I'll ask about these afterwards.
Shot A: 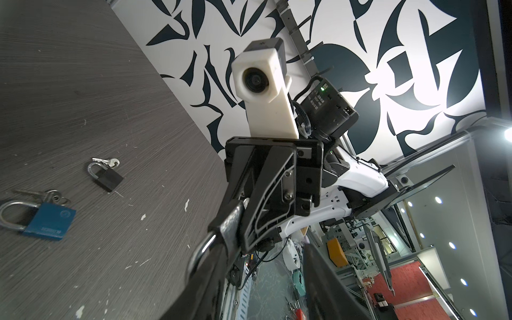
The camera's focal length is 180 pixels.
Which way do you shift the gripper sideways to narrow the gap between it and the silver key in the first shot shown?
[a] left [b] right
a
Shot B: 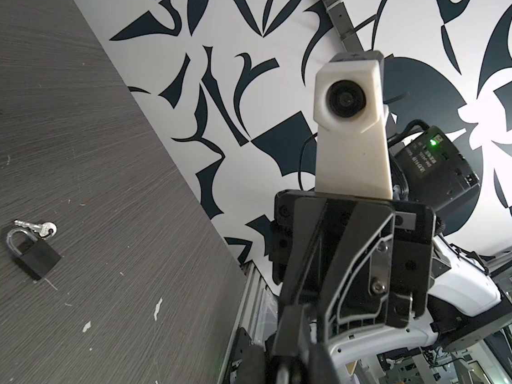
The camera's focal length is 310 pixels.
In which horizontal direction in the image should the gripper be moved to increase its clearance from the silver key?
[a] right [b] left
a
